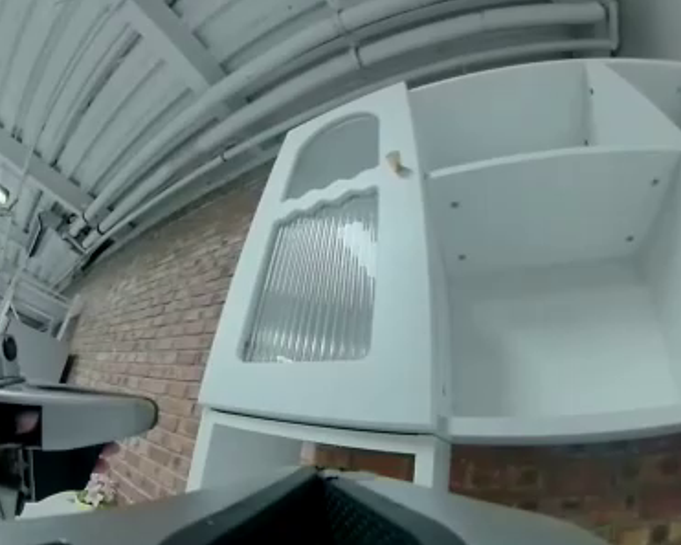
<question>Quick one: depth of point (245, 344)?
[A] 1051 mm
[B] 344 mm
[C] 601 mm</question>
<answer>B</answer>
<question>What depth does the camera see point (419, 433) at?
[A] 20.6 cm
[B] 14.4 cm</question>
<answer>A</answer>
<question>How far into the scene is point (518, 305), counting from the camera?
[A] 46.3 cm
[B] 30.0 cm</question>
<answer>A</answer>
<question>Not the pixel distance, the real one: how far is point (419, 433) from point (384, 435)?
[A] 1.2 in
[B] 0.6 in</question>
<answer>A</answer>
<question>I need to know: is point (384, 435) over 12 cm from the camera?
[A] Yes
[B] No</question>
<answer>A</answer>
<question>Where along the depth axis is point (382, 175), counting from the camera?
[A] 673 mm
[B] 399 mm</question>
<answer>B</answer>
